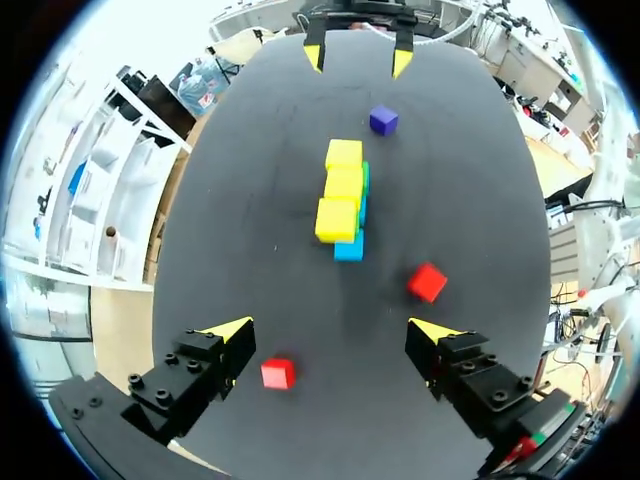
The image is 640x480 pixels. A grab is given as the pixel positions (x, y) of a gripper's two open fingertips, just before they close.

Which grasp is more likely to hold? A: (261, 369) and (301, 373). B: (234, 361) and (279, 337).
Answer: A

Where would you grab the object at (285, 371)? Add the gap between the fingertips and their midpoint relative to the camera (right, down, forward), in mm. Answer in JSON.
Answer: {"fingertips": [[265, 345], [298, 394]], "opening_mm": 77, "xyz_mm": [-59, 157, 223]}

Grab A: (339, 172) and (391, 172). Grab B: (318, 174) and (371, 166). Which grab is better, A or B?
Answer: B

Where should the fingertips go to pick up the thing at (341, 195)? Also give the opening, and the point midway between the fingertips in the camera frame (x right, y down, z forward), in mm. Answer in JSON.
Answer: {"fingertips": [[319, 196], [373, 200]], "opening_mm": 54, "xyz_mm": [16, -46, 203]}

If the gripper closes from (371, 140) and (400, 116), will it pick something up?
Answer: Yes

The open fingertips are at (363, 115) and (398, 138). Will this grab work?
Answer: Yes

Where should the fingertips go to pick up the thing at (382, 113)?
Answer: [[364, 131], [401, 119]]

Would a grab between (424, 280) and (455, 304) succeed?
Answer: No

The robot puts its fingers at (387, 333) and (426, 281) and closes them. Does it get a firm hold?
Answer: No

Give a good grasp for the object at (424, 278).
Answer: [[407, 270], [438, 297]]

